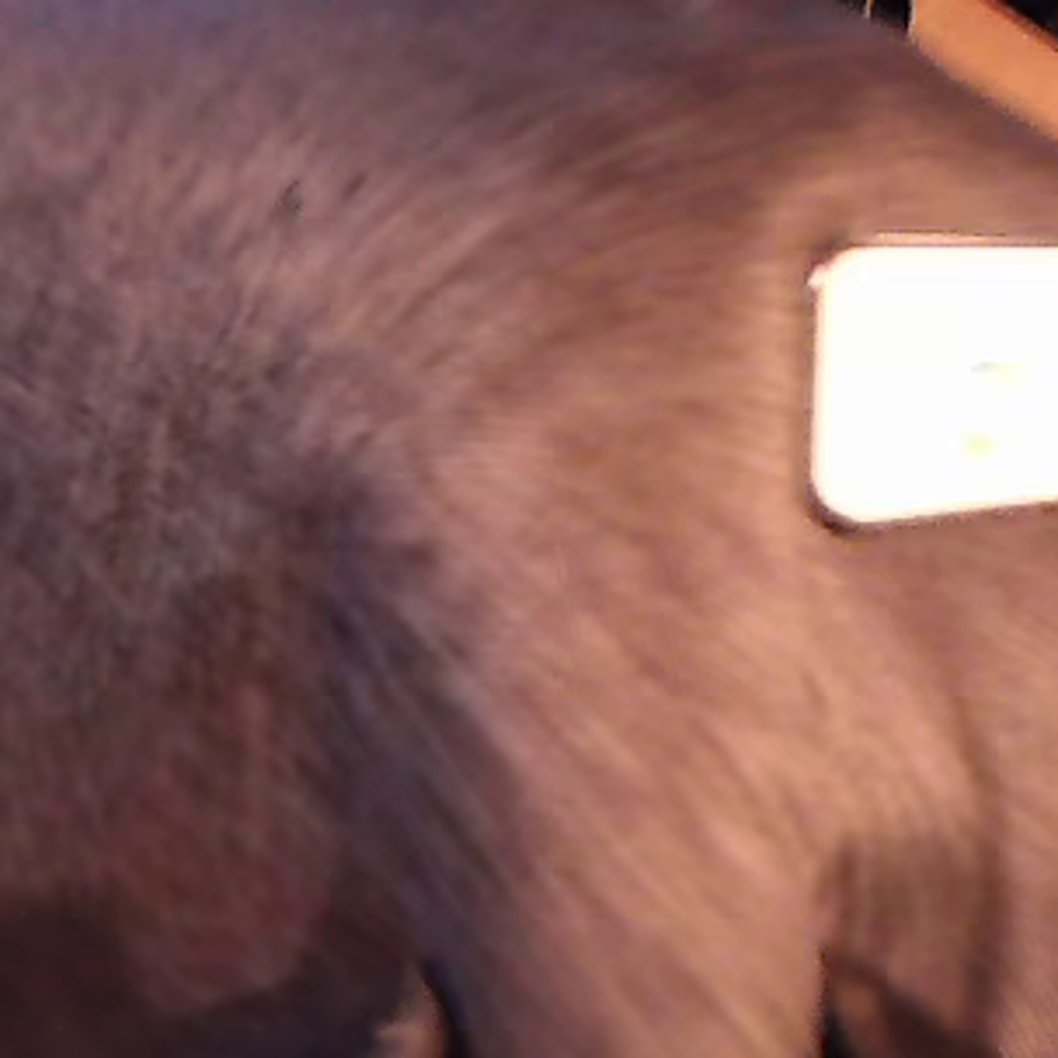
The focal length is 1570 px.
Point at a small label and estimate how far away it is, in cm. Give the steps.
Position in the image: (983, 363)
Endpoints: (981, 245), (981, 509)
Size in the image = 509 − 245 = 264 px
Physical size ≈ 2.2 cm
Distance = focal length × physical size ÷ size in the image = 1570 × 2.2 ÷ 264 = 13.1 cm
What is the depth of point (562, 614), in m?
0.115
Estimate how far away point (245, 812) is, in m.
0.129
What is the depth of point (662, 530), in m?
0.118
